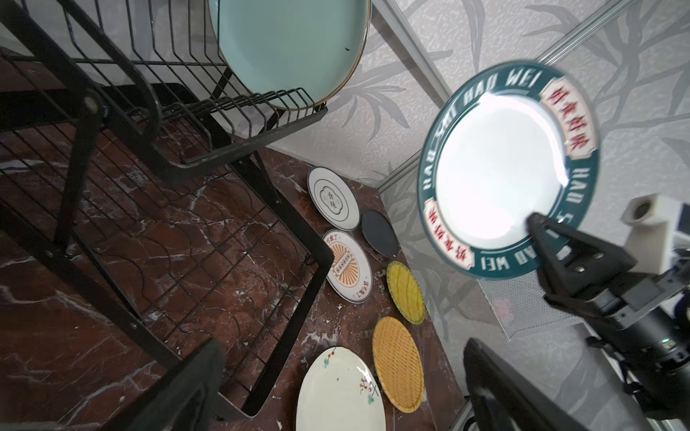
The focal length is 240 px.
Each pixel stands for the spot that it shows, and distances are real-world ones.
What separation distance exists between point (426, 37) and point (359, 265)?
21.19 inches

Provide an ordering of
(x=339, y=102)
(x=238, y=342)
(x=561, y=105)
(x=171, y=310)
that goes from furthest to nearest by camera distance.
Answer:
(x=339, y=102), (x=238, y=342), (x=171, y=310), (x=561, y=105)

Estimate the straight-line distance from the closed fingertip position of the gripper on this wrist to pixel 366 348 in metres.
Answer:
0.493

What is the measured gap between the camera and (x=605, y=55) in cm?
64.1

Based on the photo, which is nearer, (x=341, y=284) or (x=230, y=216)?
(x=230, y=216)

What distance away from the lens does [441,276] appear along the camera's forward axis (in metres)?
0.844

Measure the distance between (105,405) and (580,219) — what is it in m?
0.522

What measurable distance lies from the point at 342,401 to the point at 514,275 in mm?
347

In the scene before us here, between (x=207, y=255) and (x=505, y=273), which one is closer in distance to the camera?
(x=505, y=273)

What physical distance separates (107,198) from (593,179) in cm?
58.0

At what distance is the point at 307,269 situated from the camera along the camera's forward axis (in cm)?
51.6

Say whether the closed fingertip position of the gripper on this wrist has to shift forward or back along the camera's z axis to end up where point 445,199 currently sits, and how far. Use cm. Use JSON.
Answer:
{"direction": "forward", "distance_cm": 15.1}

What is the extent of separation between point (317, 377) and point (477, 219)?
0.346 m

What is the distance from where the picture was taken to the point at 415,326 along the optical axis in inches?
27.91

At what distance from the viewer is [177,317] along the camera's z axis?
0.316m

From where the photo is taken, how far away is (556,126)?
0.247 m

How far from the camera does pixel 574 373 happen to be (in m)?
0.603

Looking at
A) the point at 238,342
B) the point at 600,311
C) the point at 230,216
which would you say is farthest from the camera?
the point at 230,216

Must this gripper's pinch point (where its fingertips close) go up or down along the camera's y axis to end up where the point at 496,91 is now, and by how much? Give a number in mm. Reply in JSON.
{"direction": "up", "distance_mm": 158}

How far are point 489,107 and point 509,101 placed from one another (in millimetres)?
22

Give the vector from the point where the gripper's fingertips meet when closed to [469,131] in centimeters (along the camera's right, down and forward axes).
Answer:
(12.2, -12.6, 14.0)

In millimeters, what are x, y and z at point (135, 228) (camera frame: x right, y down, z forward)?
(-285, 18, 330)

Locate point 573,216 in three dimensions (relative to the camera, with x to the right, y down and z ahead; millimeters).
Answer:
(247, 2, 260)

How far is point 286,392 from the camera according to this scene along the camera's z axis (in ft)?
1.212

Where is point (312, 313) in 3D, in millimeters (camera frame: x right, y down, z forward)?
(-60, 182, 474)

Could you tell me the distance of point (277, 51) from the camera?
0.319 metres

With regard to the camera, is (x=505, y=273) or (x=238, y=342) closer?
(x=505, y=273)
